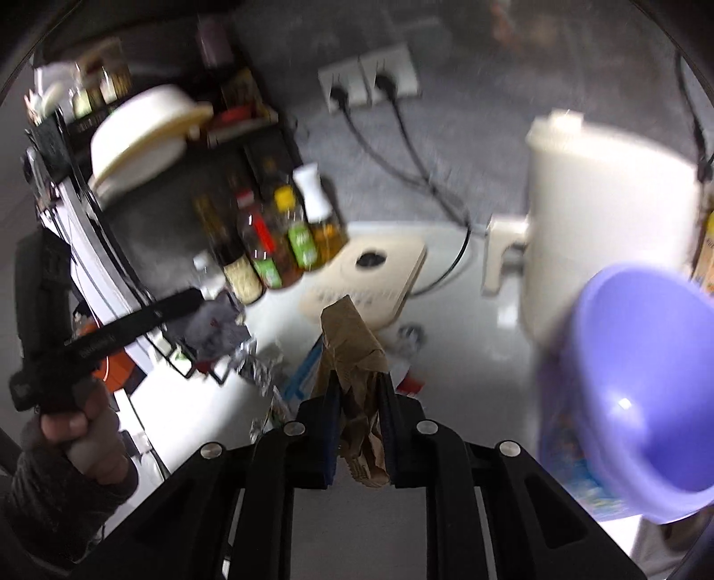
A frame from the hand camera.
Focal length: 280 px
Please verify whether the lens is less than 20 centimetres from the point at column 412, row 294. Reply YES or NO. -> NO
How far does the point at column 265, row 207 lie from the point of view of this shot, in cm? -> Roughly 48.0 centimetres
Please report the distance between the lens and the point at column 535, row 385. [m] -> Roughly 0.258 metres
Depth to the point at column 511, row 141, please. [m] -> Roughly 0.314 metres
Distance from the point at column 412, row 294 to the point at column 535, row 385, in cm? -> Roughly 23.8 centimetres
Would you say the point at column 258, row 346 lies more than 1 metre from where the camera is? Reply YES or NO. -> NO
